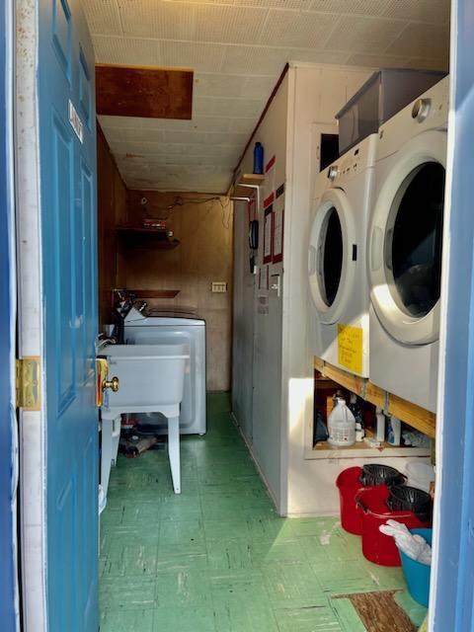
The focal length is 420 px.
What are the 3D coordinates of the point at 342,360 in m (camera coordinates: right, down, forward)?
(0.40, 0.17, 1.59)

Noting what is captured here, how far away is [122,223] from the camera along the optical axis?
4246 millimetres

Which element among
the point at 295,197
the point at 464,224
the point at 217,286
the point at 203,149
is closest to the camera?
the point at 464,224

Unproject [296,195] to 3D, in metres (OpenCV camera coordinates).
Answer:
(0.31, -0.63, 2.17)

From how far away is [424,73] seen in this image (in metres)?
1.49

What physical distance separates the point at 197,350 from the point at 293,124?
1889mm

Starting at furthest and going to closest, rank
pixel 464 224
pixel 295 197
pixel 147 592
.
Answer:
pixel 295 197 > pixel 147 592 > pixel 464 224

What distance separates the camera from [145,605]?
1.61m

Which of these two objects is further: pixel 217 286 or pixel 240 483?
pixel 217 286

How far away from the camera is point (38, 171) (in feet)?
2.41

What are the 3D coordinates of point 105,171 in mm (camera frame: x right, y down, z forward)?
(-994, -1091, 3168)

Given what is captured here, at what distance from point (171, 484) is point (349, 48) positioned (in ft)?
8.36

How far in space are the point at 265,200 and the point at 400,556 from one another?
2.03 meters

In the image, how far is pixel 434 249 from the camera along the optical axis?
117 cm

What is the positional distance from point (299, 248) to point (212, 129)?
1.33m

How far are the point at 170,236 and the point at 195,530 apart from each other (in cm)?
277

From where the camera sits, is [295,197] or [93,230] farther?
[295,197]

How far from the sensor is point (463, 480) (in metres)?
0.65

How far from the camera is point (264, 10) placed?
5.53ft

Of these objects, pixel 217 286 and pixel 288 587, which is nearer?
pixel 288 587

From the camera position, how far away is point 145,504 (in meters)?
2.36

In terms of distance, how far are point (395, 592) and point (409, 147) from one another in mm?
1678

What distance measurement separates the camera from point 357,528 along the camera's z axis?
2.10 metres
